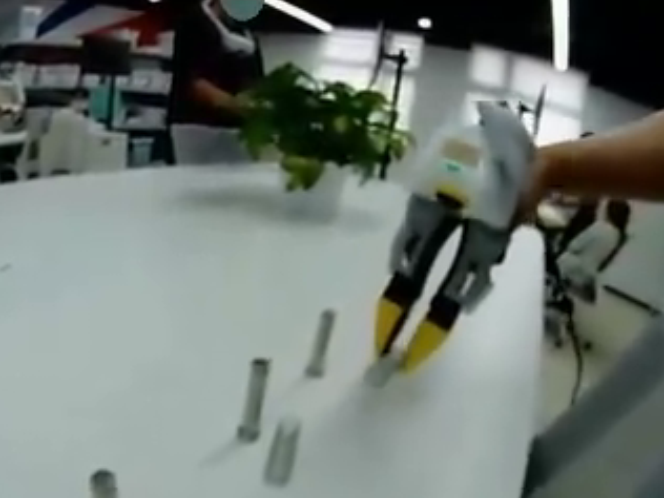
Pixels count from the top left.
sensor-to-point at (383, 459) distance:
11.0 inches
Distance (the potted plant located at (320, 131), the point at (55, 101)):
179.4 inches
camera-to-point at (87, 238) distance:
23.6 inches
the point at (389, 295) camera range:
13.3 inches
viewer distance to the potted plant located at (320, 131):
35.4 inches
distance from camera to the point at (53, 318):
14.2 inches
measured depth of the point at (57, 24):
153.2 inches
distance from the point at (389, 295) to the point at (202, 265):
12.3 inches
